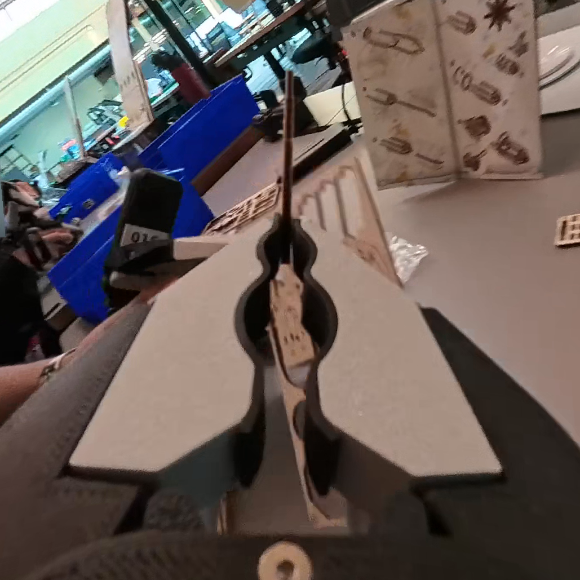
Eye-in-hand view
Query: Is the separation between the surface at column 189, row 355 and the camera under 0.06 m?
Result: no
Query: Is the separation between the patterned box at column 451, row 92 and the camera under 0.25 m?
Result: no
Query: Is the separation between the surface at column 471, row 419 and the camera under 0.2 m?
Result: yes
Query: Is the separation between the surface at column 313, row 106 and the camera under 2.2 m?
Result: yes
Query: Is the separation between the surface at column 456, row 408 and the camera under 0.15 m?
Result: yes
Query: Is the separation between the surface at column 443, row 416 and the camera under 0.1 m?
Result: yes
